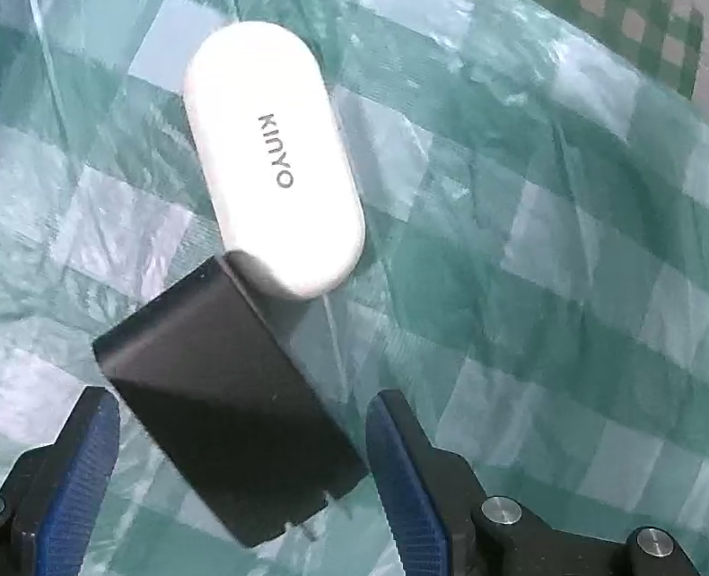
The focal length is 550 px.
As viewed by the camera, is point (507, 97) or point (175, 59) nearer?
point (175, 59)

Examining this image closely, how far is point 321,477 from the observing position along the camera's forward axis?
4.93 inches

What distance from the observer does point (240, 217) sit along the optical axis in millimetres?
131

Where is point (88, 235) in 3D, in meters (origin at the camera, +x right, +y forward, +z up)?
(-0.077, 0.148, 0.015)

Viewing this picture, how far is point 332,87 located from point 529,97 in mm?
67

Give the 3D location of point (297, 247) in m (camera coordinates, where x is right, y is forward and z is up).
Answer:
(-0.014, 0.134, 0.010)

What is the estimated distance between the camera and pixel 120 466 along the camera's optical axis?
0.155 metres

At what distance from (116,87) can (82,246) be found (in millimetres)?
49

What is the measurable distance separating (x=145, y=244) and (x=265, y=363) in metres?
0.059

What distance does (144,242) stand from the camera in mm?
152

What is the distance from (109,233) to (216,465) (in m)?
0.075

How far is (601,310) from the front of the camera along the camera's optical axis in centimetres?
18.3

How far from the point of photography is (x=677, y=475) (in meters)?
0.198

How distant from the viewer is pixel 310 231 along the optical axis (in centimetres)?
13.5

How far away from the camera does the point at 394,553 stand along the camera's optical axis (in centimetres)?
17.4

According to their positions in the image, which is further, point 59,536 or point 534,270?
point 534,270

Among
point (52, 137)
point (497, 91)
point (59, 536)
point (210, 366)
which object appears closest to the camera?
point (59, 536)

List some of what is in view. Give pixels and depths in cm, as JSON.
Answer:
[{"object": "white KINYO case", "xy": [277, 161], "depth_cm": 13.2}, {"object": "black charger block", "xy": [231, 410], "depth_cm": 12.0}]
